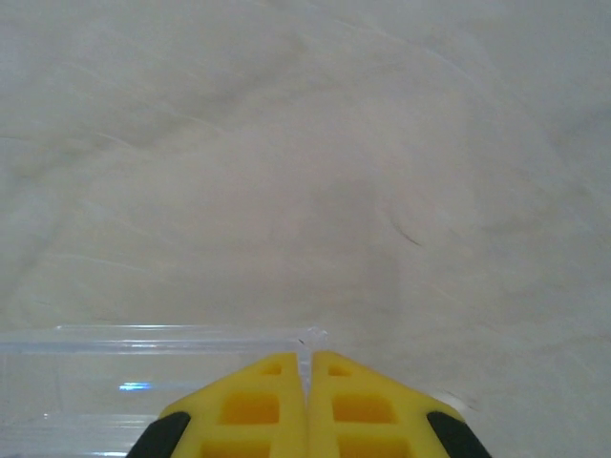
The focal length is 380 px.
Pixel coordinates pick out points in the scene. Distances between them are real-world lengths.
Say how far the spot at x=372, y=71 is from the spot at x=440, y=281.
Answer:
9.7 centimetres
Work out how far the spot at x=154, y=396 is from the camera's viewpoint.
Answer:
18.0 centimetres
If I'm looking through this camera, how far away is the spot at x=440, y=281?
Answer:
16.7 centimetres
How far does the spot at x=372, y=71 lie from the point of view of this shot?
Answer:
16.3 centimetres
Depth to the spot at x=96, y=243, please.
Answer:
18.3 centimetres
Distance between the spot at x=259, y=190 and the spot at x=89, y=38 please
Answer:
10.9 centimetres
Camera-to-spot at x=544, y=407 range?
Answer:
16.5 centimetres
